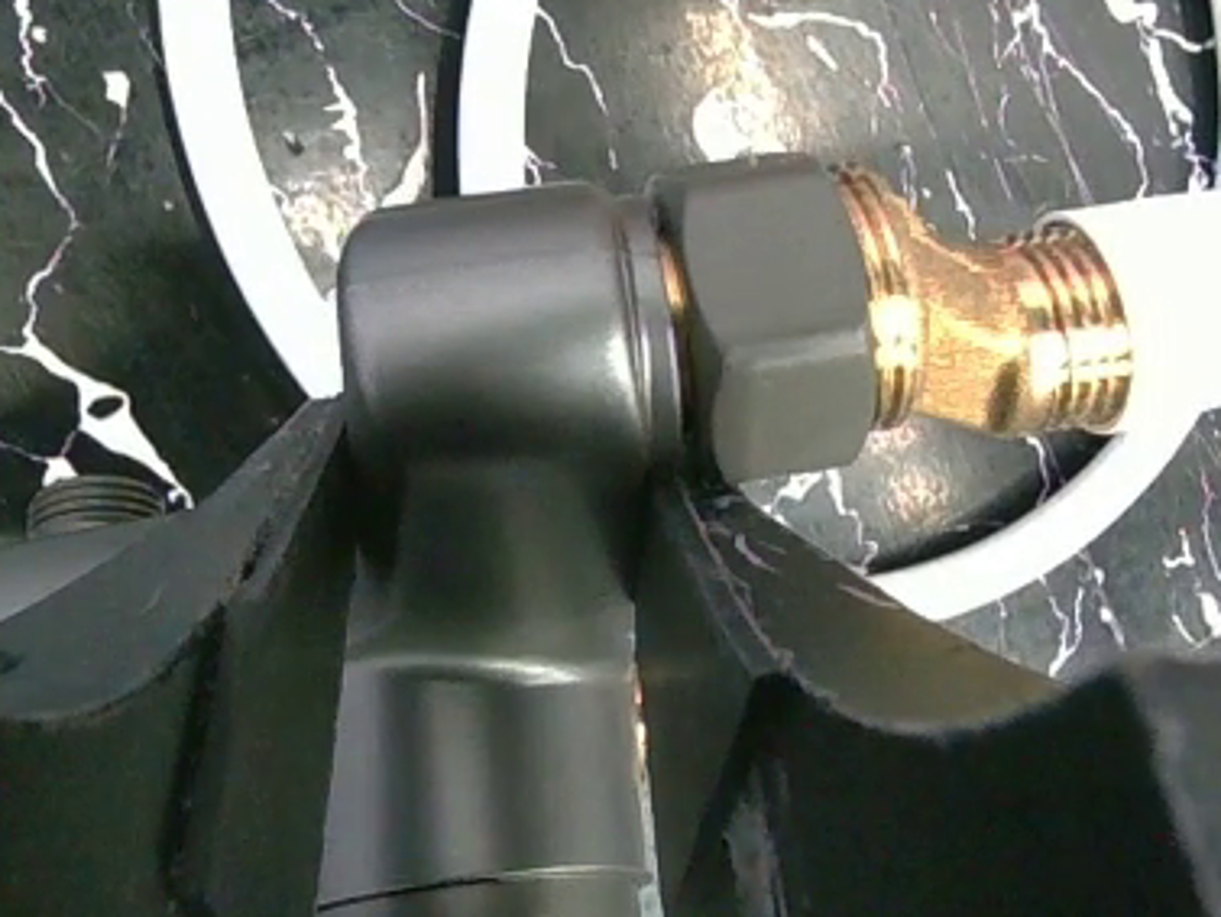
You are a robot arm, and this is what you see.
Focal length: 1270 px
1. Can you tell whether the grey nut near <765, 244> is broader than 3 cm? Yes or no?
no
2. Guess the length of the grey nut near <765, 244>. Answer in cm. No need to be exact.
3 cm
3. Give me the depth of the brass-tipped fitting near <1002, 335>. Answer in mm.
114 mm
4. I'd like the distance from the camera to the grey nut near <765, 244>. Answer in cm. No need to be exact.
11 cm
